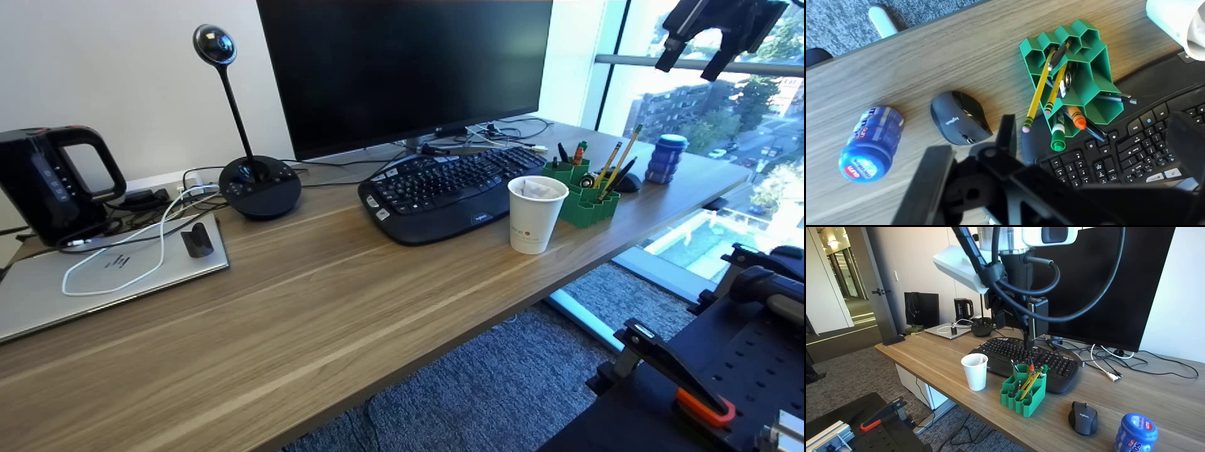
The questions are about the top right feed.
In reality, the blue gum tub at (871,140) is 6 centimetres wide.
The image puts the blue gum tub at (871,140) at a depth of 33 centimetres.
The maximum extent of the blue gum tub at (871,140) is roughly 11 centimetres.
